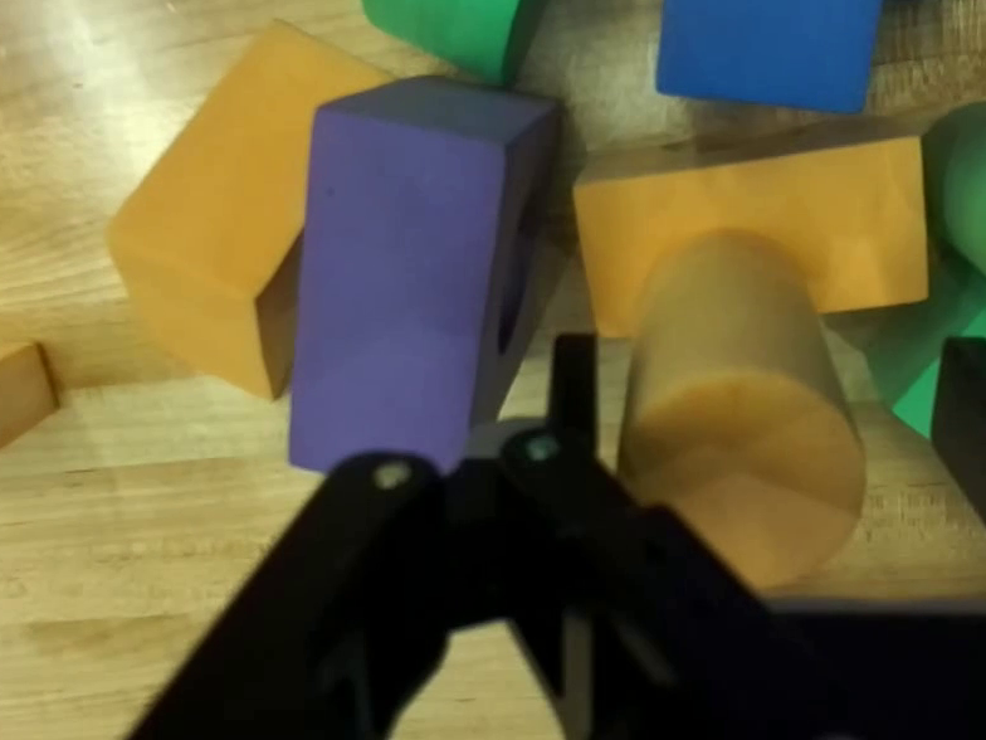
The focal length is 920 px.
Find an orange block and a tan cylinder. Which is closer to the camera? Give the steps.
Orange block: at (844, 223), depth ~ 19.9 cm
Tan cylinder: at (737, 386), depth ~ 13.5 cm
Comparison: 13.5 < 19.9
Closer to the camera: tan cylinder
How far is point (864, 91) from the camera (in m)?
0.157
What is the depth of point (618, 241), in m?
0.204
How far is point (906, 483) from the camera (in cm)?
25.6
